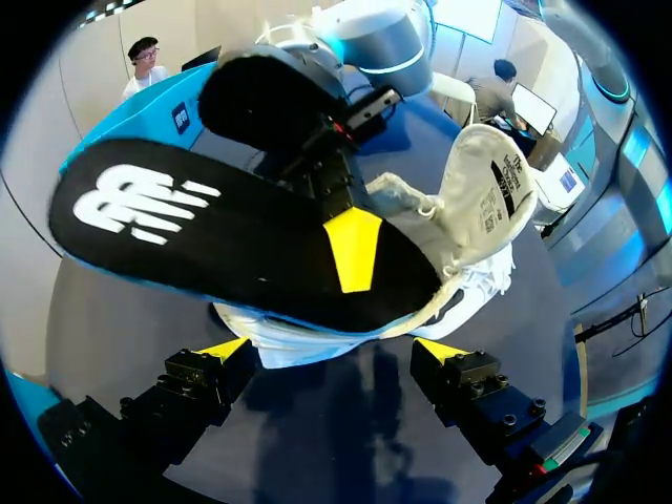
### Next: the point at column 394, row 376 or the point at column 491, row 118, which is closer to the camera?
the point at column 394, row 376

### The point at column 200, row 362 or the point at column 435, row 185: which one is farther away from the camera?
the point at column 435, row 185

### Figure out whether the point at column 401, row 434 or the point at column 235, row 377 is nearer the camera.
the point at column 235, row 377

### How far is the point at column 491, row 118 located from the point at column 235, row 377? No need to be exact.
2.20m

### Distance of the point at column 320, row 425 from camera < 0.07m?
nope

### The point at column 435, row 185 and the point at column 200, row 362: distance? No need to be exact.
0.35m

